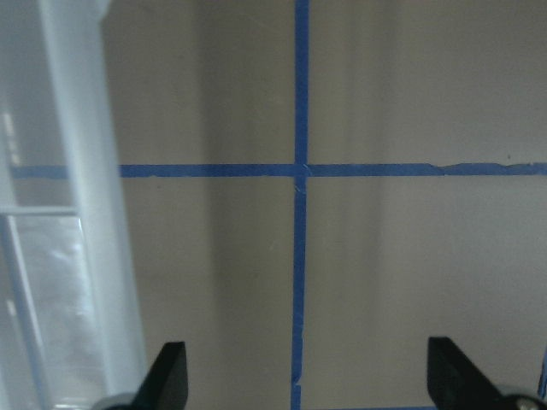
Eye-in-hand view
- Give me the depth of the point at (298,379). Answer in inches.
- 14.6 in.
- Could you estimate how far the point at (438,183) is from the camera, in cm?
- 31.8 cm.
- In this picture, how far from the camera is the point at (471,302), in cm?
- 35.2 cm.
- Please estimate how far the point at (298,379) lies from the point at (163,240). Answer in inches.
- 7.1 in.
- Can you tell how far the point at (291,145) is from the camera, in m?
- 0.305 m.
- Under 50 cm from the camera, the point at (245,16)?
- Yes.
